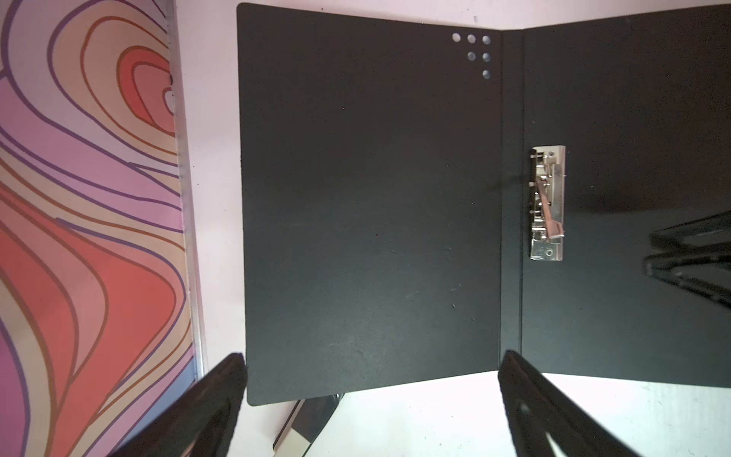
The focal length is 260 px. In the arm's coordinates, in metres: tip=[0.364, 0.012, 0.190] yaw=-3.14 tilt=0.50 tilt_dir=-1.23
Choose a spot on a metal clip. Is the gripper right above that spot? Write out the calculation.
Metal clip: pixel (549, 156)
Going straight down, the gripper lands at: (394, 280)
Error right in the picture ≈ 0.145 m
Error up in the picture ≈ 0.113 m
Picture right, in the arm's axes = (cos(yaw), sin(yaw)) = (cos(-3.14), sin(-3.14)) = (-1.000, -0.002)
Picture up, in the arm's axes = (-sin(yaw), cos(yaw)) = (0.002, -1.000)
Move = error right · picture right + error up · picture up = 0.145 · (-1.000, -0.002) + 0.113 · (0.002, -1.000) = (-0.145, -0.113) m
New position = tip + move = (0.364, 0.012) + (-0.145, -0.113) = (0.219, -0.101) m
Length of the move = √((-0.145)² + (-0.113)²) = 0.184 m
Lined up (within 0.02 m)? 0.184 ≥ 0.02, so no
